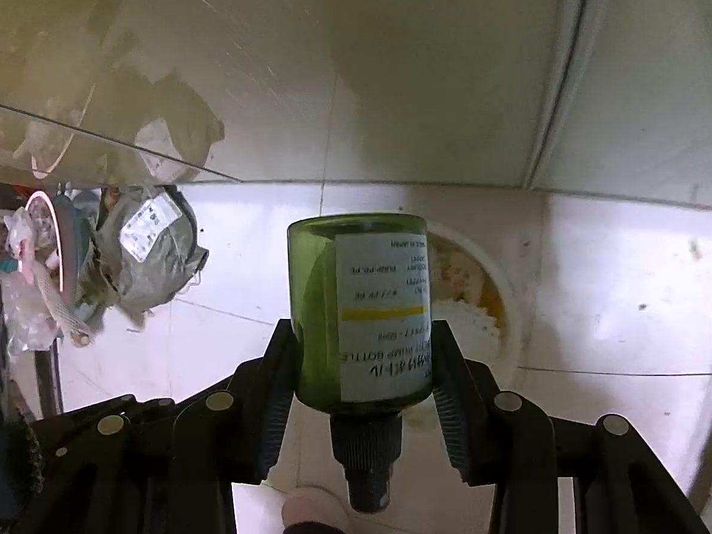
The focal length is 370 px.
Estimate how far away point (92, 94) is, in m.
0.158
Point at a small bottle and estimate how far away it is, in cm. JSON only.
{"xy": [357, 270], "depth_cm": 9.5}
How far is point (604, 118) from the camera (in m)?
0.143
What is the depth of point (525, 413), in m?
0.070
